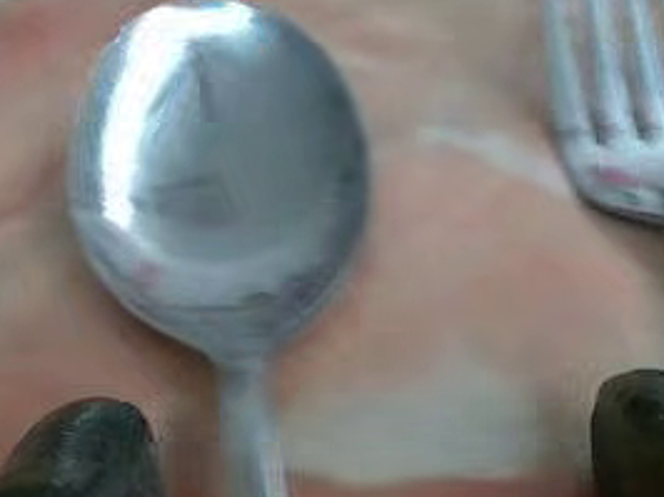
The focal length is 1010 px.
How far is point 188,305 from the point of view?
12.6 centimetres

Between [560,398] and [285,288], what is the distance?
36 millimetres

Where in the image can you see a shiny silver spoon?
(223, 198)

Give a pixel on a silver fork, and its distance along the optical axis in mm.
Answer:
[652,123], 151 mm

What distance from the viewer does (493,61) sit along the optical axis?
169 millimetres

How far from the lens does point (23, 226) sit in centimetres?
14.7

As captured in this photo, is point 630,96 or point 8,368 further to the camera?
point 630,96

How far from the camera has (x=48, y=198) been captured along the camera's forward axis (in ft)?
0.498

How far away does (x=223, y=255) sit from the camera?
0.130 metres

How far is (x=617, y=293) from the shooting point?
0.130 meters

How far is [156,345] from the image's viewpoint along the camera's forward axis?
0.128 meters

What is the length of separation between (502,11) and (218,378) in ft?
0.298

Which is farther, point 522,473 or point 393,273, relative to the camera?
point 393,273

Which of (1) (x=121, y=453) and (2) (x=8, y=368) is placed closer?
(1) (x=121, y=453)

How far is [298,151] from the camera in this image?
0.139 meters

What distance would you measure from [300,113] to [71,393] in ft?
0.162

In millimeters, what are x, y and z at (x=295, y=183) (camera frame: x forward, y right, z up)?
(136, -5, 8)

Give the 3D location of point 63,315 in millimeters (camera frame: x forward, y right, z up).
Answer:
(133, -36, -9)
